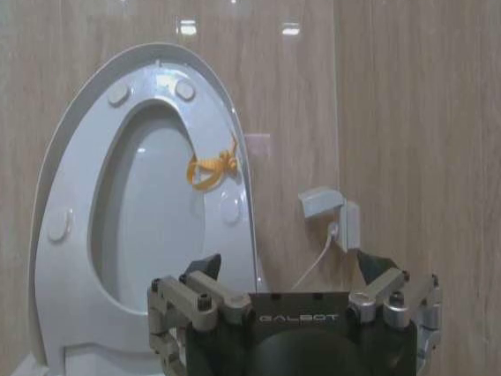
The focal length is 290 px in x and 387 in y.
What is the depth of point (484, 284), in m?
0.37
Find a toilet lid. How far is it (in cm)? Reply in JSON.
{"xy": [156, 106], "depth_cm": 59.4}
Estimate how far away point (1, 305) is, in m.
0.76
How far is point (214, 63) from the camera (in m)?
0.87
